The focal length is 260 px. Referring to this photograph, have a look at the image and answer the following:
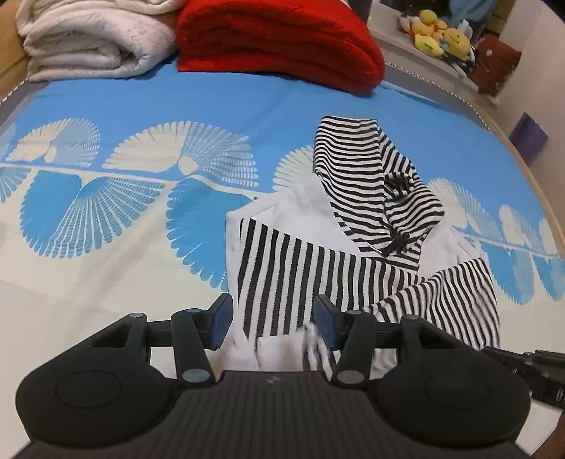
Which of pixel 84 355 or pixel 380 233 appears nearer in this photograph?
pixel 84 355

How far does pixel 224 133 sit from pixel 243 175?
0.369ft

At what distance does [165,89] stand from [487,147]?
1.106 metres

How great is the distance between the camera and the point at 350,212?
1.258 ft

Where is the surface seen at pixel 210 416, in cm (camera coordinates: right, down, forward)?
(-1.4, 3.8, 4.5)

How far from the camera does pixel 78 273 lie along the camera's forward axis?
25.8 centimetres

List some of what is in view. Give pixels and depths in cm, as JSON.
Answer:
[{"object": "hoodie", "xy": [353, 268], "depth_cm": 33.0}]

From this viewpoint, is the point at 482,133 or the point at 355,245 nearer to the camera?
the point at 355,245

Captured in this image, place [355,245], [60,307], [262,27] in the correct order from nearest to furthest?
[60,307], [355,245], [262,27]

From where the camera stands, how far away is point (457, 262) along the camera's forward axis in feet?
1.237

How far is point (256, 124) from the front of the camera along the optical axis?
1.559ft

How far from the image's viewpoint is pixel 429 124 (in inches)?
26.46

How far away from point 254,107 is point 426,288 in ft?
1.539

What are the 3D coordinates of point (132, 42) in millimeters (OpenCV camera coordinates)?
(-344, -462, 425)

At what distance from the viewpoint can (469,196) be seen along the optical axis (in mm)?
518

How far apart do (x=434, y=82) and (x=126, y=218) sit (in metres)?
1.404

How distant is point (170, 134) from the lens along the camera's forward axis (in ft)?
1.366

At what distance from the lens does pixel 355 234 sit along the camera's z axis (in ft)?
1.198
